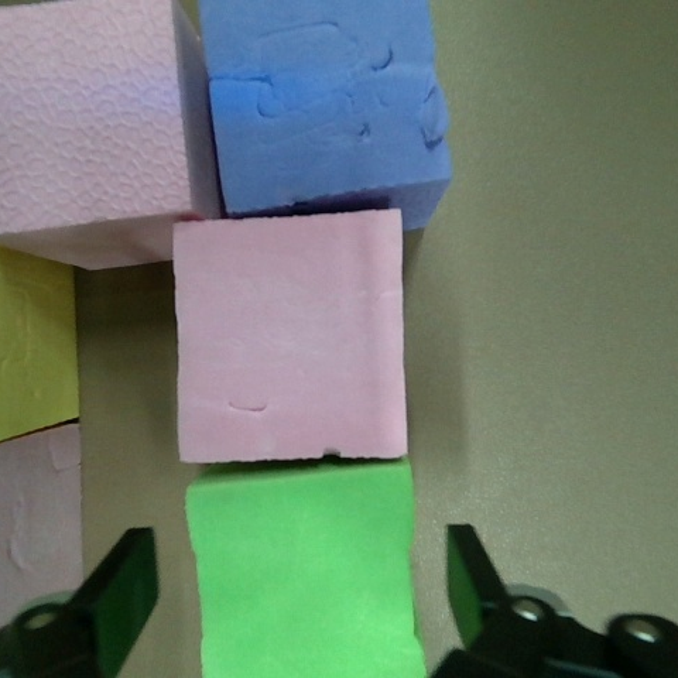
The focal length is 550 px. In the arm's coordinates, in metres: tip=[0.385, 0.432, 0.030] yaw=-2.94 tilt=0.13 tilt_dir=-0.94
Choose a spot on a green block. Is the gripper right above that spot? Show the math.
Green block: pixel (302, 567)
Spot straight below the gripper: (302, 540)
Error right in the picture ≈ 0.002 m
Error up in the picture ≈ 0.002 m
Picture right, in the arm's axes = (cos(yaw), sin(yaw)) = (cos(-2.94), sin(-2.94)) = (-0.980, -0.200)
Picture up, in the arm's axes = (-sin(yaw), cos(yaw)) = (0.200, -0.980)
Move = error right × picture right + error up × picture up = 0.002 × (-0.980, -0.200) + 0.002 × (0.200, -0.980) = (-0.002, -0.002) m
Target = tip + move = (0.385, 0.432) + (-0.002, -0.002) = (0.383, 0.430) m
Distance to move = √((-0.002)² + (-0.002)²) = 0.003 m
Lined up (within 0.02 m)? 0.003 < 0.02, so yes
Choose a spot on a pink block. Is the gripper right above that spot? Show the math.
Pink block: pixel (291, 336)
Spot straight below the gripper: (302, 540)
Error right in the picture ≈ 0.000 m
Error up in the picture ≈ 0.060 m
Picture right, in the arm's axes = (cos(yaw), sin(yaw)) = (cos(-2.94), sin(-2.94)) = (-0.980, -0.200)
Picture up, in the arm's axes = (-sin(yaw), cos(yaw)) = (0.200, -0.980)
Move = error right × picture right + error up × picture up = 0.000 × (-0.980, -0.200) + 0.060 × (0.200, -0.980) = (0.012, -0.059) m
Target = tip + move = (0.385, 0.432) + (0.012, -0.059) = (0.397, 0.373) m
Distance to move = √(0.012² + (-0.059)²) = 0.060 m
Lined up (within 0.02 m)? 0.060 ≥ 0.02, so no
